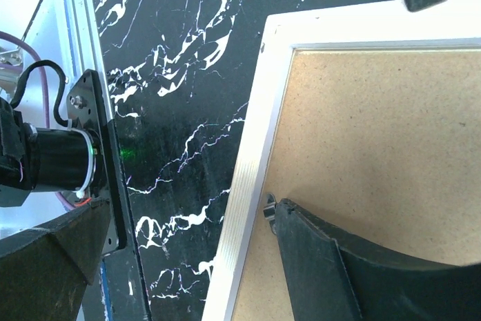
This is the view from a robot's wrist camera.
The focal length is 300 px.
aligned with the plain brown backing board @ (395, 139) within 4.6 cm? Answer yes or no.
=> no
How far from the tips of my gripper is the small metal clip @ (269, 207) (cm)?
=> 4.3 cm
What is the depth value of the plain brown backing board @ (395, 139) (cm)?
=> 12.0 cm
